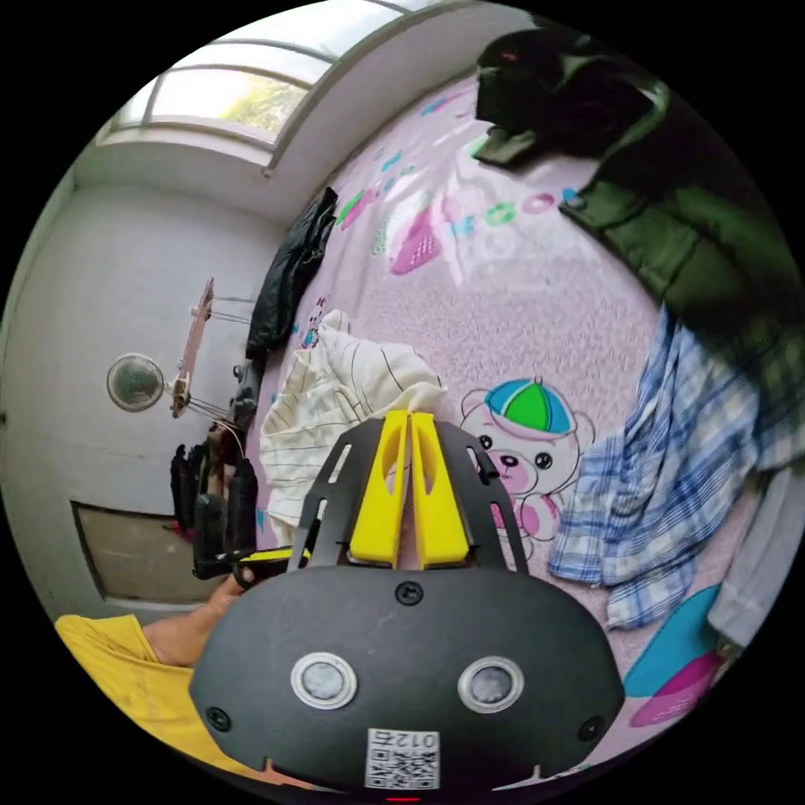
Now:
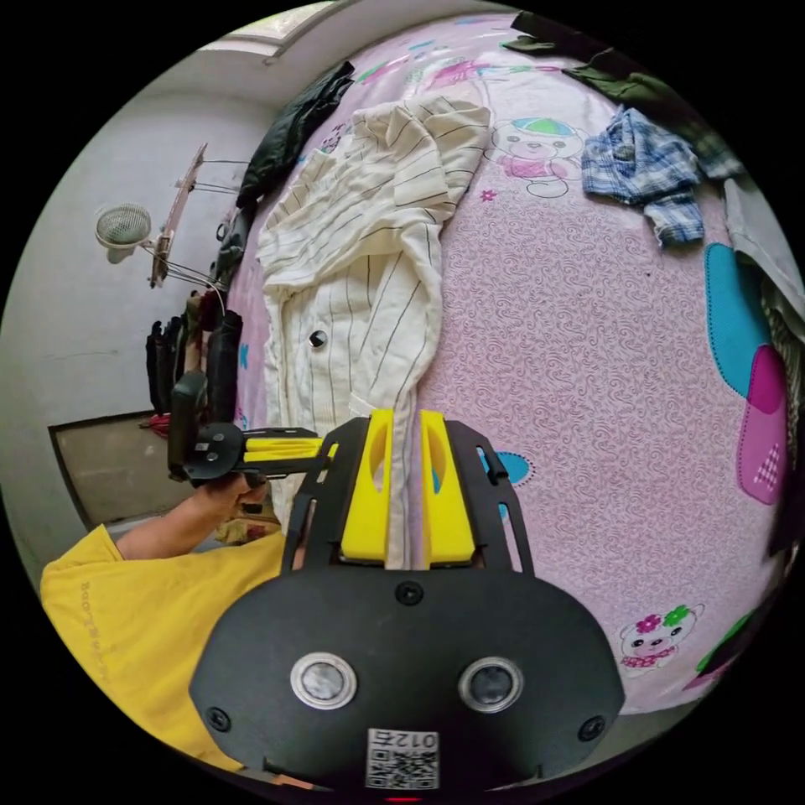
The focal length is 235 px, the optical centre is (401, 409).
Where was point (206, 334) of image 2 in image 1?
[228, 467]
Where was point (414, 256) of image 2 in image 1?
hidden
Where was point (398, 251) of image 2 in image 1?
hidden
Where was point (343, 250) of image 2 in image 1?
hidden
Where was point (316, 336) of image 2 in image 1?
hidden
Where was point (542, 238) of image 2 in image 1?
hidden
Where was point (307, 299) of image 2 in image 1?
hidden
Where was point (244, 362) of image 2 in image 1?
[261, 526]
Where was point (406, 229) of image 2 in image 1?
hidden
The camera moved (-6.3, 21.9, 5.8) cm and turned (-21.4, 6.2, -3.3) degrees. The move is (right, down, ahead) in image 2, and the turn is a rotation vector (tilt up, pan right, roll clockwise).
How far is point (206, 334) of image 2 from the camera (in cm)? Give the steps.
Match in image 1: (228, 467)
Lens distortion: too large to triangulate
Estimated depth ≈ 78.0 cm
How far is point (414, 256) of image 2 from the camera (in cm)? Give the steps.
Match in image 1: hidden, so can't triangulate
Estimated depth ≈ 15.9 cm
